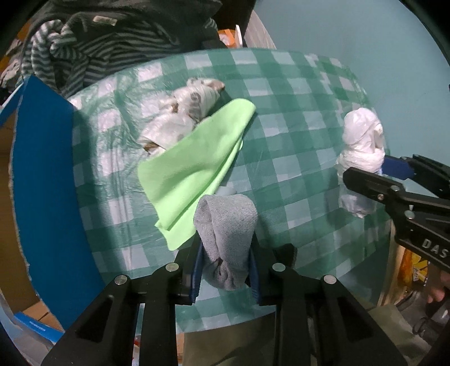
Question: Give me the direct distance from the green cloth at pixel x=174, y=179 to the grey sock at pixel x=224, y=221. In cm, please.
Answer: 8.9 centimeters.

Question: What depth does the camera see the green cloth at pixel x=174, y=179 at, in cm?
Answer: 16.7 centimeters.

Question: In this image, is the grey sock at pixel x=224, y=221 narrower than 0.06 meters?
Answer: Yes.

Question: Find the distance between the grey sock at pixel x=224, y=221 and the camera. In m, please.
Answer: 0.100 meters.

